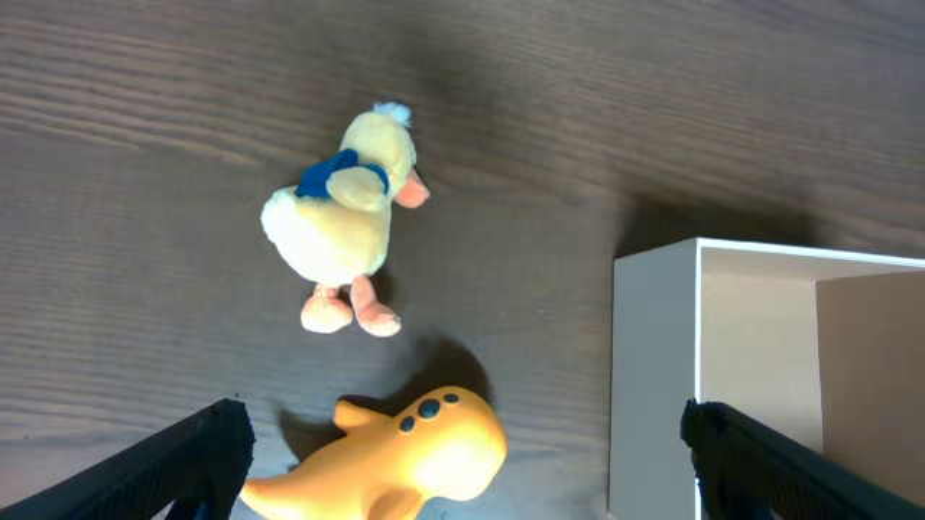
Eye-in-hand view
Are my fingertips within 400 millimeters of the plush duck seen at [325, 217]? Yep
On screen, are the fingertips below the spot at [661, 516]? Nope
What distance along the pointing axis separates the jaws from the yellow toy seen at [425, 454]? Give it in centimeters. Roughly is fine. 12
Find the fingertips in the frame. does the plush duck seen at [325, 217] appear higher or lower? Higher
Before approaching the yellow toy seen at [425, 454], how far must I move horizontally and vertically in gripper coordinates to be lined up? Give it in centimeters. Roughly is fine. 2 to the left / 14 down
